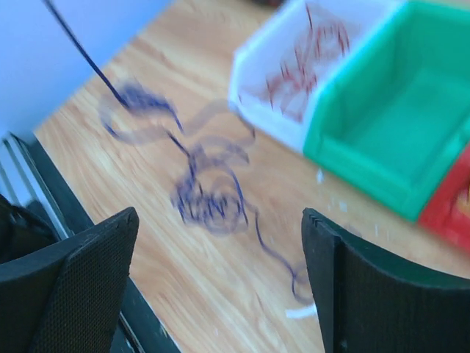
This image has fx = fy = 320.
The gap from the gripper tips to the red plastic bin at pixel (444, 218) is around 0.192 m.
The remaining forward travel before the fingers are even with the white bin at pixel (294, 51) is 0.292 m.
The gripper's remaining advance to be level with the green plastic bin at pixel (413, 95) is 0.208 m.
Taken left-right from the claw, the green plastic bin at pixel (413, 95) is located 0.204 m to the right.
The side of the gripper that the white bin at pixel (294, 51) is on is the right.
